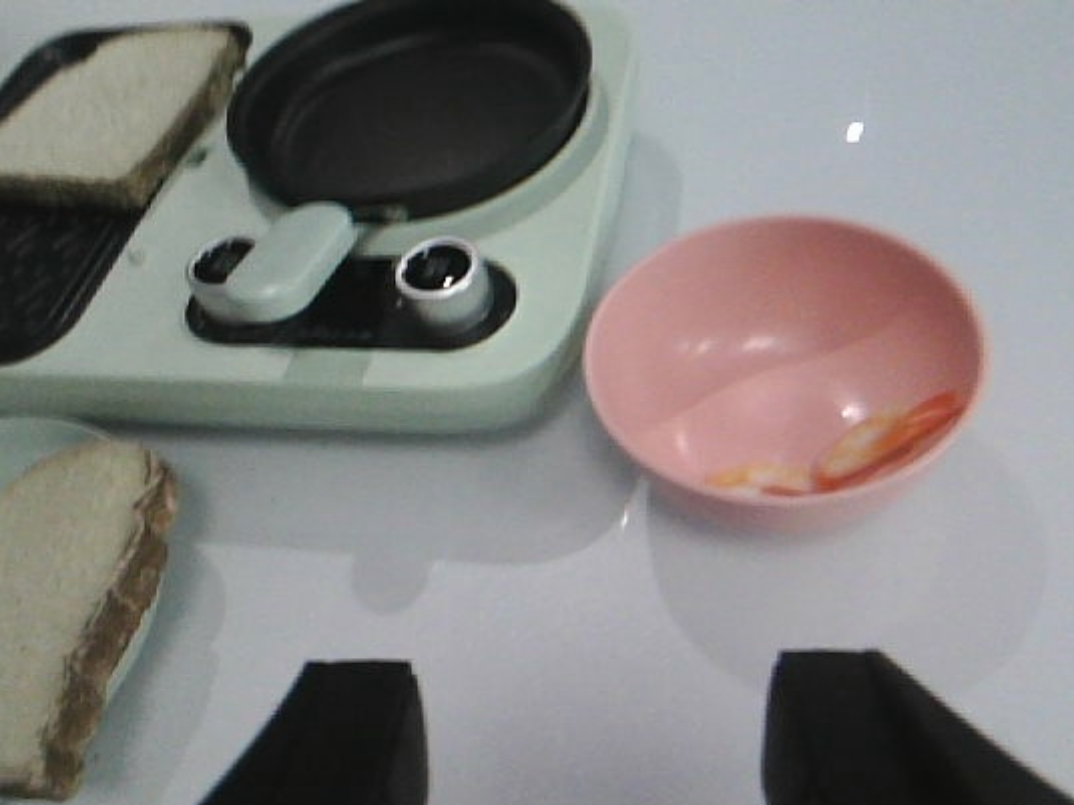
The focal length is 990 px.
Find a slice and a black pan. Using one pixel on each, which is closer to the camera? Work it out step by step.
Slice: pixel (47, 597), depth ~ 34.3 cm
Black pan: pixel (400, 109), depth ~ 45.8 cm
Comparison: 34.3 < 45.8
Answer: slice
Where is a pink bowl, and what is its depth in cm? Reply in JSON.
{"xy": [765, 332], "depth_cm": 38.8}
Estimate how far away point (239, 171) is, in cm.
44.5
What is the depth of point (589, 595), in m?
0.359
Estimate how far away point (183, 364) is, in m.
0.377
